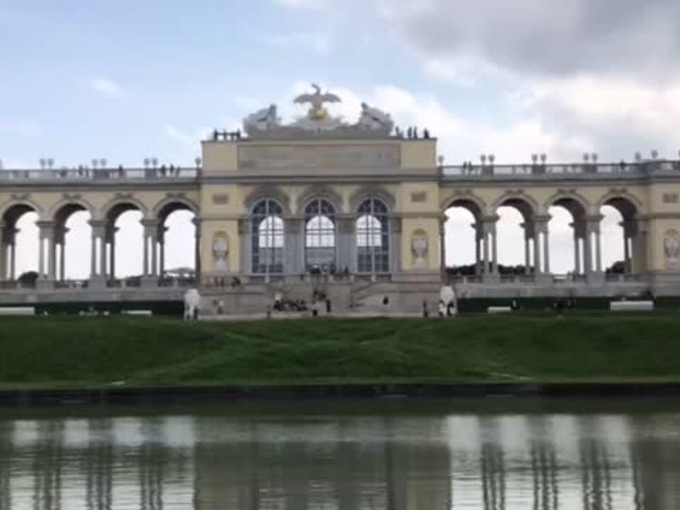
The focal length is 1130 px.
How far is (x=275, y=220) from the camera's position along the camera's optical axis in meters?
71.6

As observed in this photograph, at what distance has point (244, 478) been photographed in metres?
16.4

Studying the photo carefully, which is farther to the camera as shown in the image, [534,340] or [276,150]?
[276,150]

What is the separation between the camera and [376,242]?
236ft

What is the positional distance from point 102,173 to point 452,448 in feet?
184

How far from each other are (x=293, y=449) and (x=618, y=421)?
854 cm

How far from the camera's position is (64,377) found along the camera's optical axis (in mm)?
39115

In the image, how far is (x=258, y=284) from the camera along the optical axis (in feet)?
216

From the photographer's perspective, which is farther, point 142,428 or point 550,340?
point 550,340

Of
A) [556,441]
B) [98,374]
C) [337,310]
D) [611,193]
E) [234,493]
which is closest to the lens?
[234,493]

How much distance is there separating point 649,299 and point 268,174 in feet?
79.4

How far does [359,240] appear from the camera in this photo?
2831 inches

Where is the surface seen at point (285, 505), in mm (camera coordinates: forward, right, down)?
(14278, -692, 3174)

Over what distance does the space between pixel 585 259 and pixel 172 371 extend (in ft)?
136

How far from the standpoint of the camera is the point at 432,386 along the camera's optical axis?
33.6 metres

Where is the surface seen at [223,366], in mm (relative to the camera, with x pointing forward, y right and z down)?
(38080, -3962, 3769)

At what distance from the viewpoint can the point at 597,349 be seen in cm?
4203

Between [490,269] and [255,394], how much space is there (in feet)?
139

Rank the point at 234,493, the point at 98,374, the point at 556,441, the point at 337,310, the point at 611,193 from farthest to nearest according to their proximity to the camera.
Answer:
the point at 611,193
the point at 337,310
the point at 98,374
the point at 556,441
the point at 234,493

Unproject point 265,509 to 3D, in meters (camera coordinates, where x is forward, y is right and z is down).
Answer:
(14.02, -0.93, 3.17)

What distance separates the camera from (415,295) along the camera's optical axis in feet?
208

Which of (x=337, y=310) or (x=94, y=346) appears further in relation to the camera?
(x=337, y=310)

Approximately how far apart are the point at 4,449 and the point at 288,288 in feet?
140
